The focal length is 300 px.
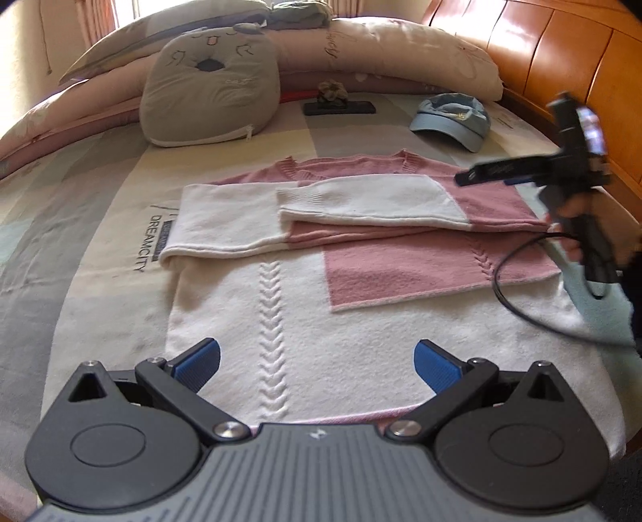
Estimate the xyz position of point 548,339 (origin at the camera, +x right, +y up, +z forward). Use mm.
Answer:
(232, -68, 228)

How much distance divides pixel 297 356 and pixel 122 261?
247 mm

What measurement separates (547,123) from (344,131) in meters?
0.678

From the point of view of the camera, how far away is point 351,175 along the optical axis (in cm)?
40.6

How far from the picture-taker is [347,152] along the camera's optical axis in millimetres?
458

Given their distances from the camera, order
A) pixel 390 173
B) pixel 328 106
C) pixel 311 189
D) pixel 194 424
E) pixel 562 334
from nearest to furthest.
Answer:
pixel 194 424 → pixel 562 334 → pixel 311 189 → pixel 390 173 → pixel 328 106

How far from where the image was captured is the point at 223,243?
309 mm

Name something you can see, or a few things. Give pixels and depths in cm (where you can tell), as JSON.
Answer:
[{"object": "dark phone", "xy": [339, 107], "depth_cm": 59.5}, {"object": "grey cat cushion", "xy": [209, 84], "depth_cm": 48.4}, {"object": "blue cap", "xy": [452, 121], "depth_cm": 50.2}, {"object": "wooden headboard", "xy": [562, 60]}]

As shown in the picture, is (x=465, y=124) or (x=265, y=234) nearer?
(x=265, y=234)

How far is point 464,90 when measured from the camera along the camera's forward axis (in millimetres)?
692

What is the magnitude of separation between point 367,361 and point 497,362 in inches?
4.66

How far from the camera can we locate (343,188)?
36.3cm

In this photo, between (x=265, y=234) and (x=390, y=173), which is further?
(x=390, y=173)

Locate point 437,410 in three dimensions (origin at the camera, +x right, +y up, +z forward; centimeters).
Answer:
(3.1, -3.5, 6.6)

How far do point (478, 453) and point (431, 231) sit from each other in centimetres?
30.7

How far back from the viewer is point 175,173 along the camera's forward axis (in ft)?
1.429

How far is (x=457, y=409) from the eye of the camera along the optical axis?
66 millimetres

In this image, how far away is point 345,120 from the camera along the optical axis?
0.563m
